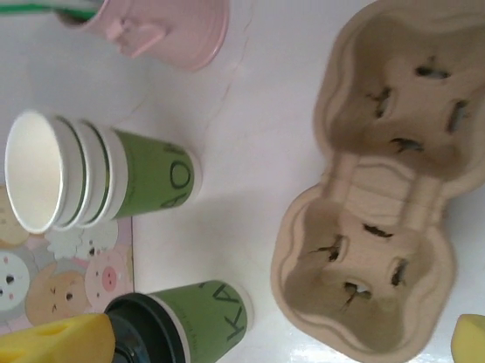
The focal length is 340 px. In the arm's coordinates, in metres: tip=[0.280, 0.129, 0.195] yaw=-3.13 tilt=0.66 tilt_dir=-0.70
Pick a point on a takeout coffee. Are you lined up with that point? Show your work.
Takeout coffee: at (208, 333)
Spot straight below the gripper: (403, 248)
Gap right in the image ≈ -0.133 m
Gap up in the image ≈ -0.070 m
Image right, in the arm's axes = (cos(yaw), sin(yaw)) = (cos(-3.13), sin(-3.13)) = (-1.000, -0.012)
Image up, in the arm's axes = (-sin(yaw), cos(yaw)) = (0.012, -1.000)
Move = gap right × image right + gap up × image up = -0.133 × (-1.000, -0.012) + (-0.070) × (0.012, -1.000) = (0.132, 0.072) m
Goal = tip + move = (0.280, 0.129) + (0.132, 0.072) = (0.412, 0.201) m
Length of the move = √(0.132² + 0.072²) = 0.150 m
Lined up (within 0.02 m)? 0.150 ≥ 0.02, so no
